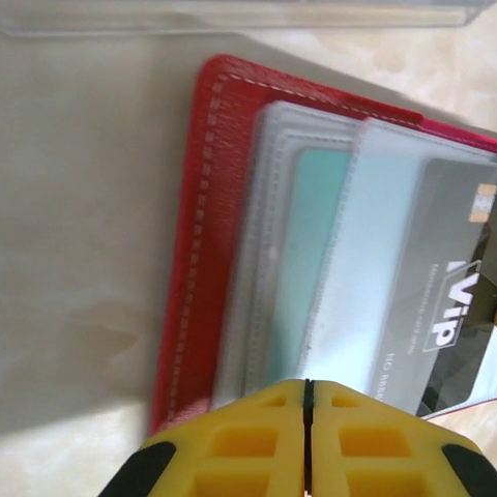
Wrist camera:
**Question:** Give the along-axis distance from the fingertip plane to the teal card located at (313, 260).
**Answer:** 1.6 centimeters

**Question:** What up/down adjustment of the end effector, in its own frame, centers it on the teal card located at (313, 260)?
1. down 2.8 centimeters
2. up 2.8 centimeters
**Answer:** 2

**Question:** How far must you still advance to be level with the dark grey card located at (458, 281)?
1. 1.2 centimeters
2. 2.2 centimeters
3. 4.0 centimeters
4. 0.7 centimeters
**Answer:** 3

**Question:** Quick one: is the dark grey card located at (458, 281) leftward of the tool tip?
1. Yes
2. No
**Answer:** 2

